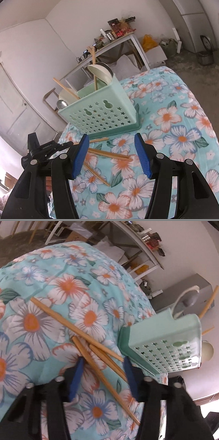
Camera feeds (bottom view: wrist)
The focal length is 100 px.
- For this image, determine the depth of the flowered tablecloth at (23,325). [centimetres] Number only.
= 6.4
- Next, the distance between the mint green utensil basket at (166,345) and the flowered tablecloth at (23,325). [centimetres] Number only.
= 17.7
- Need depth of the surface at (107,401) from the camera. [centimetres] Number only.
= 10.9
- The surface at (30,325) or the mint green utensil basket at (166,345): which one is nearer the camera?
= surface at (30,325)
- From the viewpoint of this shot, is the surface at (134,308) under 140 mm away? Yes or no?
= No
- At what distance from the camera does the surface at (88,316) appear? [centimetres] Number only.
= 12.1
